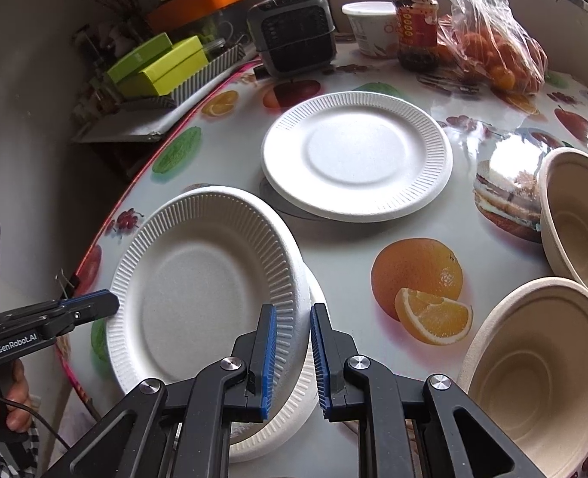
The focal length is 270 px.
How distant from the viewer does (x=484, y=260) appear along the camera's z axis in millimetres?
154

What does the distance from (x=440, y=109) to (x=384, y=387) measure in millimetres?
299

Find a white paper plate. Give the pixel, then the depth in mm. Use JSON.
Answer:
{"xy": [204, 295], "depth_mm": 163}

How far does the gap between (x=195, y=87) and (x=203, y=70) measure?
4.2 cm

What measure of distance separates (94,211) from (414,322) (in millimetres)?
1214

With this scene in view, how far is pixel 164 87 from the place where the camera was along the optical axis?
43.6cm

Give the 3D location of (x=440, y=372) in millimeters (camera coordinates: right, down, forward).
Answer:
(90, 81, 129)

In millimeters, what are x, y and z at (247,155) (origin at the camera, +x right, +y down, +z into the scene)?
(-51, -92, 279)

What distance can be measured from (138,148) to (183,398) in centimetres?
104.4

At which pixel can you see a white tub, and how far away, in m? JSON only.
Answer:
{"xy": [372, 29], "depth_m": 0.298}

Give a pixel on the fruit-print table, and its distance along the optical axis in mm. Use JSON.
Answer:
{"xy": [345, 252], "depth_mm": 188}

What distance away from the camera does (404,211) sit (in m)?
0.180

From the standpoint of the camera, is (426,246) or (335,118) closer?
(426,246)

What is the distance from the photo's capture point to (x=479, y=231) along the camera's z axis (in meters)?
0.166

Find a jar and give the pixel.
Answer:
[414, 24]

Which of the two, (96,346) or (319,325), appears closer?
(319,325)

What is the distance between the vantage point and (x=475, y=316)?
0.453 ft

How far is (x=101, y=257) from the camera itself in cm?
27.2

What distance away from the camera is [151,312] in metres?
0.172

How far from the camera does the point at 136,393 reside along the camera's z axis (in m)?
0.059

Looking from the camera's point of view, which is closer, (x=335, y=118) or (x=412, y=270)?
(x=412, y=270)
